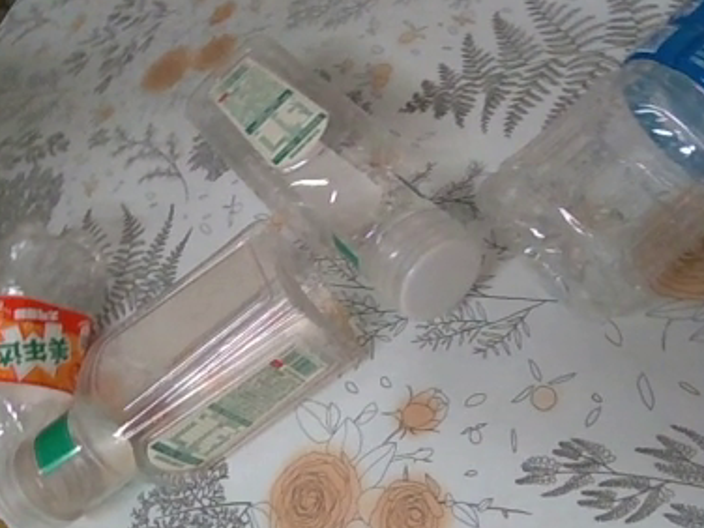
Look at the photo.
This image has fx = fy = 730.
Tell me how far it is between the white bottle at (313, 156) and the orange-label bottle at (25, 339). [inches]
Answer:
6.6
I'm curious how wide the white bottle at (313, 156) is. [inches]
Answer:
2.0
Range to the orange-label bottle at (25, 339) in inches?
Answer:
13.5
